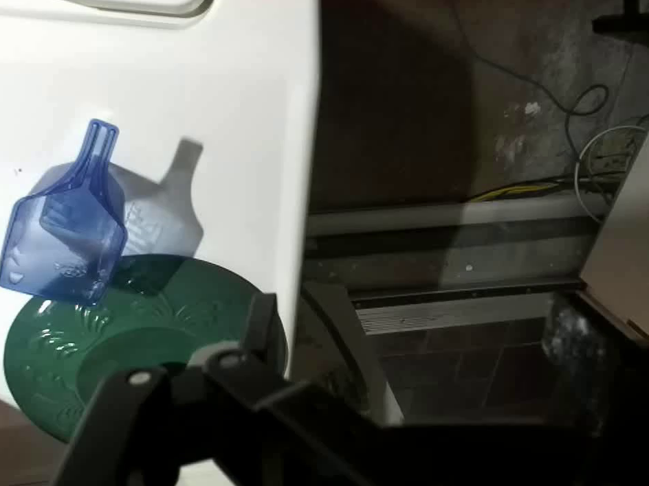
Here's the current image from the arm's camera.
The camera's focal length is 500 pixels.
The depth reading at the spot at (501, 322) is 6 ft.
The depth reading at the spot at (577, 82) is 5 ft.
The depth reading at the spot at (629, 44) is 4 ft.
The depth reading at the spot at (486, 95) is 4 ft.
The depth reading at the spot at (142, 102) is 1 ft.
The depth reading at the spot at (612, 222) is 5 ft.
